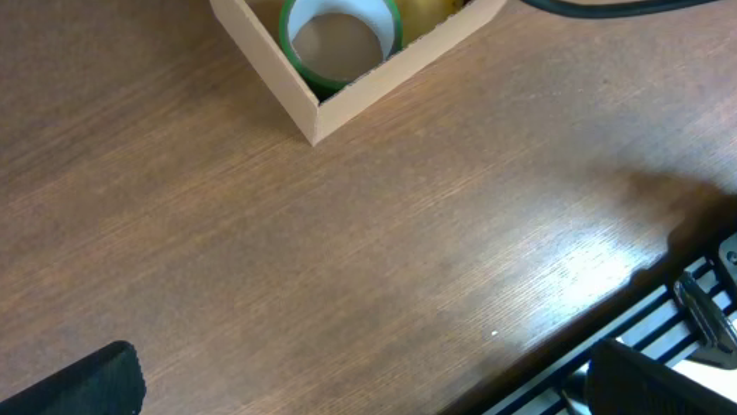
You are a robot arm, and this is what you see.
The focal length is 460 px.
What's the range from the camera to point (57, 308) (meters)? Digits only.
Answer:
0.330
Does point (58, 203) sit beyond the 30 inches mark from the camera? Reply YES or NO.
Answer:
NO.
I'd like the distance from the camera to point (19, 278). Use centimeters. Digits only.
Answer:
32.9
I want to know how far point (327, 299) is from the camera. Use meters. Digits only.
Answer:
0.357
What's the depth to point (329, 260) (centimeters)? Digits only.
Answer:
36.0
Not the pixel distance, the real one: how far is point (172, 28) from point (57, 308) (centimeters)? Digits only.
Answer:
22.8
